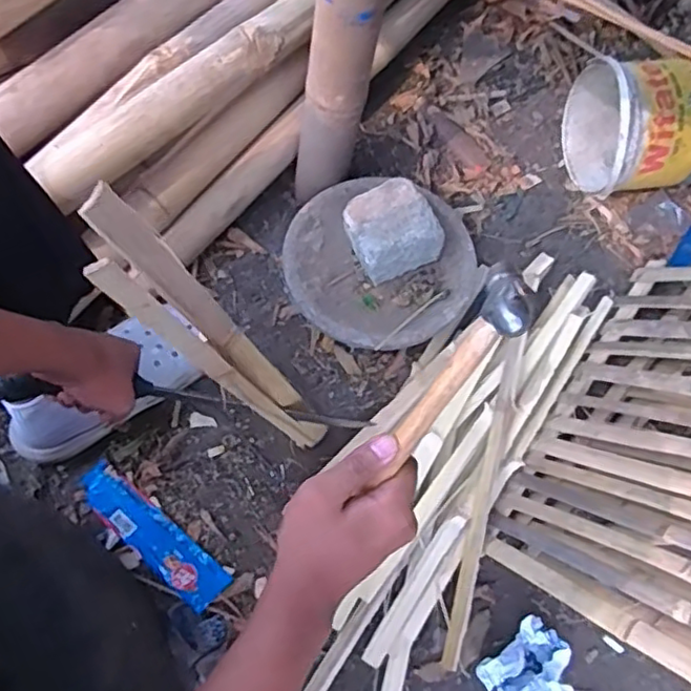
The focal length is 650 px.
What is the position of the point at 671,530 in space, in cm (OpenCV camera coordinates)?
(31.2, 17.7, 60.9)

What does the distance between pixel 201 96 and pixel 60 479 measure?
491 mm

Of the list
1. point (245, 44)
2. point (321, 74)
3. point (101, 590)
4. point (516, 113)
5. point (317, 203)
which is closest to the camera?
point (101, 590)

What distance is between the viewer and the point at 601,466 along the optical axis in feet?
2.375

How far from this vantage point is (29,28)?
798mm

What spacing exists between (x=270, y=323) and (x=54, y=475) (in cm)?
32.7

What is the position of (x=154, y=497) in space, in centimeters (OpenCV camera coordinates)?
(-23.1, 18.4, 79.0)

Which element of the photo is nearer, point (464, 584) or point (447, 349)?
point (464, 584)

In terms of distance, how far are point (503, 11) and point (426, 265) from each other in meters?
0.512

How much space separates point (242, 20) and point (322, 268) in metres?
0.329

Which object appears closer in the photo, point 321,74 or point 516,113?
point 321,74

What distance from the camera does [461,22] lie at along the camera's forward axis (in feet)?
3.530

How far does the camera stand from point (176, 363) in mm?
806

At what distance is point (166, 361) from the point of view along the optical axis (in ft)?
2.630

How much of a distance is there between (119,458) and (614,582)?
0.574m

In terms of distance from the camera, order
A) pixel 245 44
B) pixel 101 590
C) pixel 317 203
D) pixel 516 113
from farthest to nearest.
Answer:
pixel 516 113 > pixel 317 203 > pixel 245 44 > pixel 101 590

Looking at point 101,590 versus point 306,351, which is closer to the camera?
point 101,590

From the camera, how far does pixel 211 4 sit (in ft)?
2.857

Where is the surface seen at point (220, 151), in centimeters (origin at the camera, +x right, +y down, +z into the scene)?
(-16.7, -25.7, 87.7)

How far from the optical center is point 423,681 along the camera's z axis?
2.398 feet

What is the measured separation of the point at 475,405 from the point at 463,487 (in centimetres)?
10.8

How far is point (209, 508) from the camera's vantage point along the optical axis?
0.794m

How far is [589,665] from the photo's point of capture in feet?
2.432
